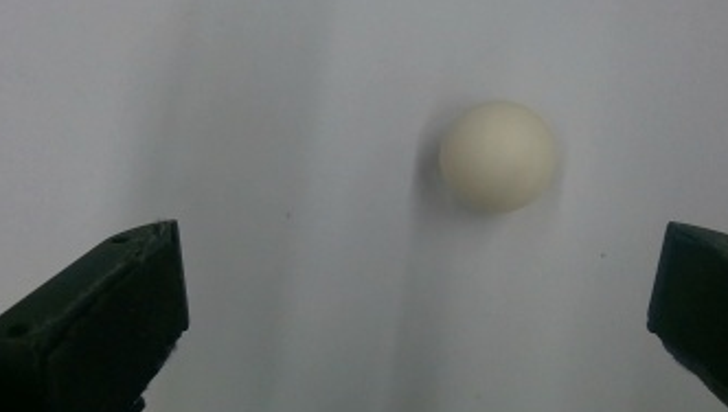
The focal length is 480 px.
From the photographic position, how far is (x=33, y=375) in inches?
2.17

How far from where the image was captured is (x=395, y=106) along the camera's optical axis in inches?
7.93

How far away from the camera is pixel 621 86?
7.37 inches

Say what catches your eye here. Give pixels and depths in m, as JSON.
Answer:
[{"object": "ball", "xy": [496, 156], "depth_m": 0.156}]

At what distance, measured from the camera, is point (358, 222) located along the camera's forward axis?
201mm

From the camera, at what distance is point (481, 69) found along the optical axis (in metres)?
0.197

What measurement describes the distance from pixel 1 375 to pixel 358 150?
0.159 meters

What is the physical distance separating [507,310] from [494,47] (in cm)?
10.8

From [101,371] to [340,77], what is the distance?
0.535 ft

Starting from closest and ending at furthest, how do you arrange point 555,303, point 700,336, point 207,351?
point 700,336, point 555,303, point 207,351

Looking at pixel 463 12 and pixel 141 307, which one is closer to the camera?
pixel 141 307

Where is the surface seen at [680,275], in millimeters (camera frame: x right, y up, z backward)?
(49, -11, -71)

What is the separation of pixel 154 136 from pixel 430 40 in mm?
131

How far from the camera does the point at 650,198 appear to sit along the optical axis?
7.21 inches

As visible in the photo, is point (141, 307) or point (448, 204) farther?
point (448, 204)

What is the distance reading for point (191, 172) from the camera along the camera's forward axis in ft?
0.703

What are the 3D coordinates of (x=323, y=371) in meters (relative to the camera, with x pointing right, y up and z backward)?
(-0.017, -0.069, -0.200)

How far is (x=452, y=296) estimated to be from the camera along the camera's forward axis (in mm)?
193
